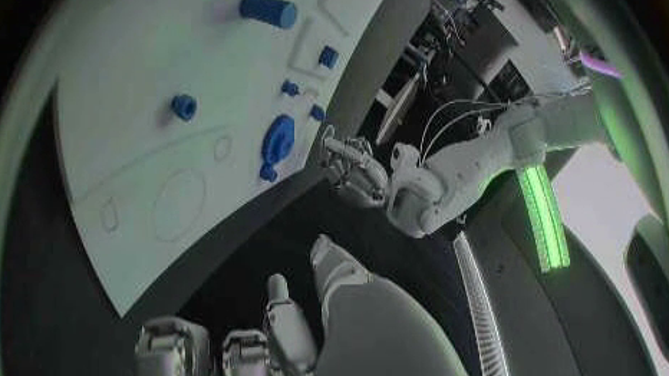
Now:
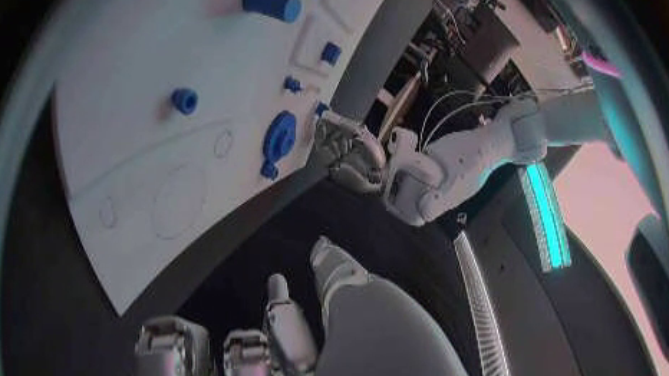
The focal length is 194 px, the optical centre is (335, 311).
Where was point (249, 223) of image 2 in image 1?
[248, 224]
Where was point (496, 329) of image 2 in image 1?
[495, 331]
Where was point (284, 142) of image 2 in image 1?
[283, 145]
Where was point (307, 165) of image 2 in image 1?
[306, 166]
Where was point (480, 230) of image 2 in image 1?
[479, 231]
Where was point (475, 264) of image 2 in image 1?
[475, 265]
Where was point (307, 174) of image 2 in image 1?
[307, 175]
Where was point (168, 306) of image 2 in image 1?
[168, 307]
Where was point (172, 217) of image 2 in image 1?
[173, 220]
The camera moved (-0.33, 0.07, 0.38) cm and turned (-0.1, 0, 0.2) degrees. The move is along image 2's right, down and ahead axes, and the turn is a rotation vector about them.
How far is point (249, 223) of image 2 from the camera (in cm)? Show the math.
In image 1: (248, 224)
Lens distortion: too large to triangulate
Depth by eye ≈ 31.0 cm
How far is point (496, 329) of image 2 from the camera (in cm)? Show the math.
In image 1: (495, 331)
Lens distortion: too large to triangulate
Depth by eye ≈ 132.1 cm
